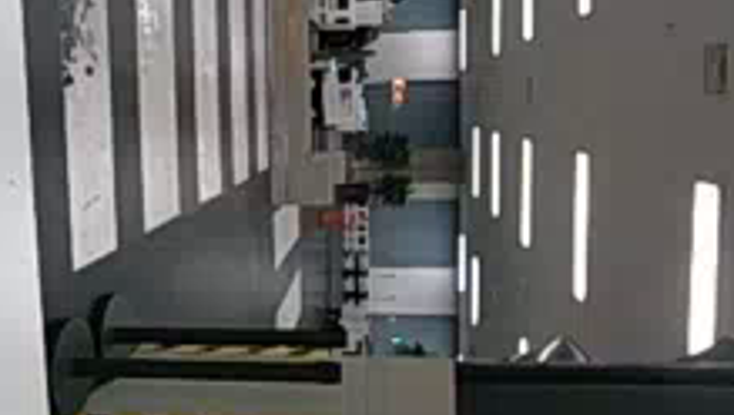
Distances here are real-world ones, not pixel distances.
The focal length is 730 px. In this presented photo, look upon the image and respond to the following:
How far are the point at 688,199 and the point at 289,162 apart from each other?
3577mm

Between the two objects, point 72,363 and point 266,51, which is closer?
point 72,363

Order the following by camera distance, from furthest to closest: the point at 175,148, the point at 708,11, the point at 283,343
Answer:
the point at 708,11
the point at 175,148
the point at 283,343

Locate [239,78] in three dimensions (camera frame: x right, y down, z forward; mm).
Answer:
(-913, -916, 5068)

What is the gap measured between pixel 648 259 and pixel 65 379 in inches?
150.23

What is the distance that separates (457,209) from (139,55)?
10242 mm

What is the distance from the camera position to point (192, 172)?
12.511ft

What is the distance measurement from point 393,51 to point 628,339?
26.976ft

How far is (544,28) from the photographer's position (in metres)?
7.699

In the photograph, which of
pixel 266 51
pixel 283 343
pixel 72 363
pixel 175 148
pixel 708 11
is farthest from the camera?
pixel 266 51

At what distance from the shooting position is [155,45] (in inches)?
125.67

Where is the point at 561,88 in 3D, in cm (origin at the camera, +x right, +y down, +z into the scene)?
(177.9, -112.3, 711.7)

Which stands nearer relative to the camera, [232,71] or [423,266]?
[232,71]

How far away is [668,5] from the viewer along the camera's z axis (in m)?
4.504

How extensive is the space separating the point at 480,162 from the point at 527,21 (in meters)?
3.625

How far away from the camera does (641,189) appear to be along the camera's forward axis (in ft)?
16.443

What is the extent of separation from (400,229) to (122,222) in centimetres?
1015.8

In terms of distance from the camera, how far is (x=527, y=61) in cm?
859.5

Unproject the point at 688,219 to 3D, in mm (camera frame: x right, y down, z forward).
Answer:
(1740, 59, 4303)

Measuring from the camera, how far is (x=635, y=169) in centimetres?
515.2

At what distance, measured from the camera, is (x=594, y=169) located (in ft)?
19.993

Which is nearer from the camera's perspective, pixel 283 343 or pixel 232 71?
pixel 283 343

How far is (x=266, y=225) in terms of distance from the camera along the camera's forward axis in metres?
6.220
